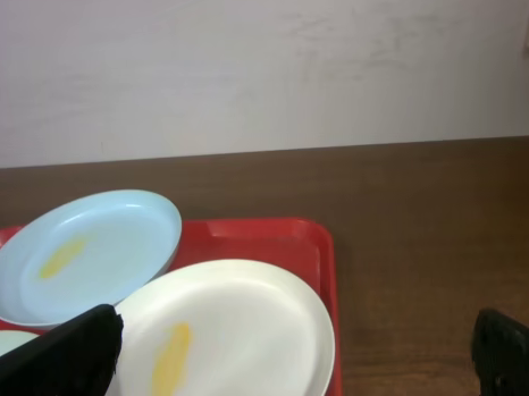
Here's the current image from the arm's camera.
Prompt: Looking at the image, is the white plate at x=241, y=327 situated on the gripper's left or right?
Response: Left.

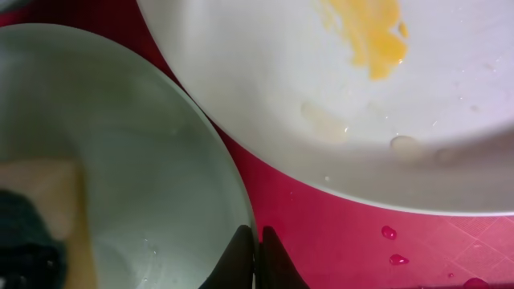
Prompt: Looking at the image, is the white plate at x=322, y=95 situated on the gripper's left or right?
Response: Right.

